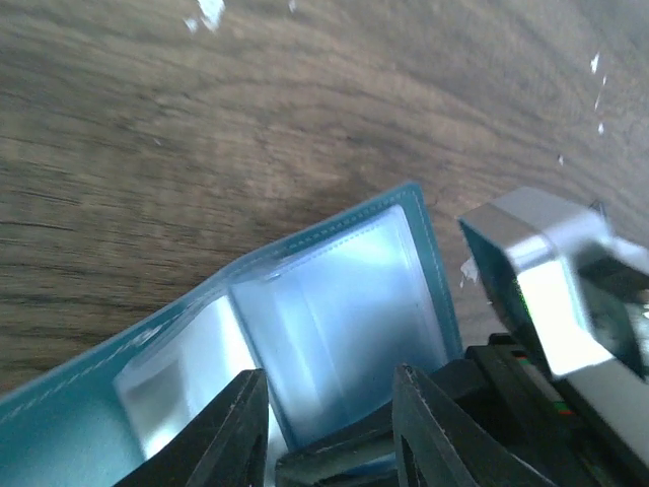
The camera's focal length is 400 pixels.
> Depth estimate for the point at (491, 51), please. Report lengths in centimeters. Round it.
21
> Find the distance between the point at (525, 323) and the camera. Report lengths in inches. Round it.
4
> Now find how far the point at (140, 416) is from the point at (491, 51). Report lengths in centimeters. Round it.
23
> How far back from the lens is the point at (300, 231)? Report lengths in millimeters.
146
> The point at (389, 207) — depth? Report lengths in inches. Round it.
6
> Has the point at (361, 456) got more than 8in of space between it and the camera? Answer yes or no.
No.
